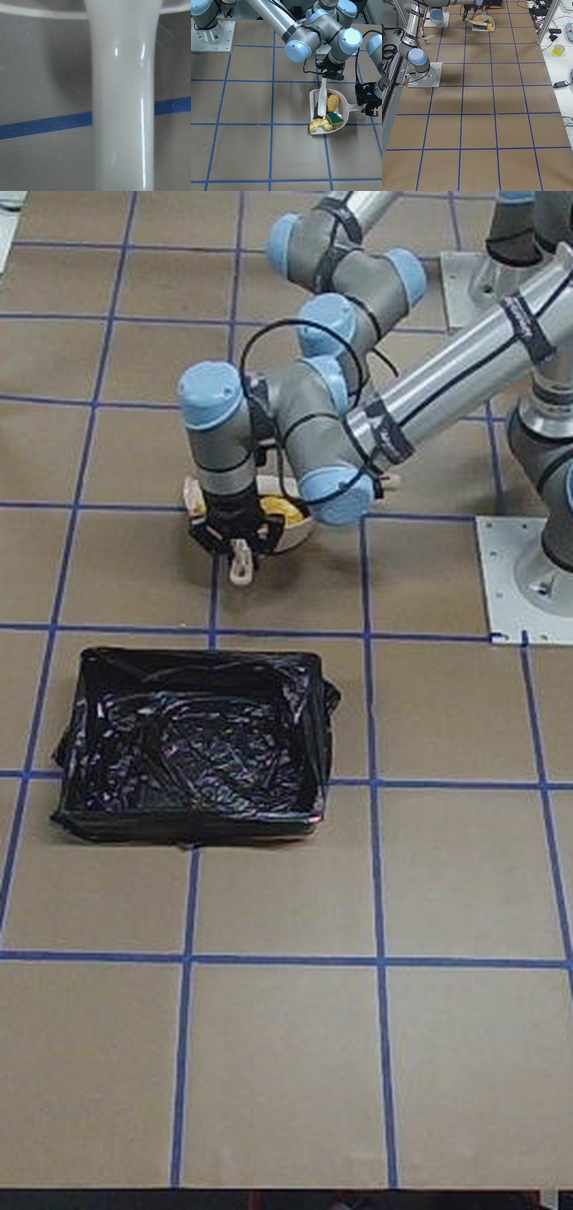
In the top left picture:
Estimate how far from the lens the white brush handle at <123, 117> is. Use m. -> About 0.124 meters
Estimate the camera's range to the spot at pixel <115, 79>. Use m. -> About 0.124 meters
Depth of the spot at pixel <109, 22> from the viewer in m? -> About 0.123 meters
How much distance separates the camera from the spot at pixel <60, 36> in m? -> About 0.195 meters
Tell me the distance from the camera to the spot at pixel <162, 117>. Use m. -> About 0.217 meters
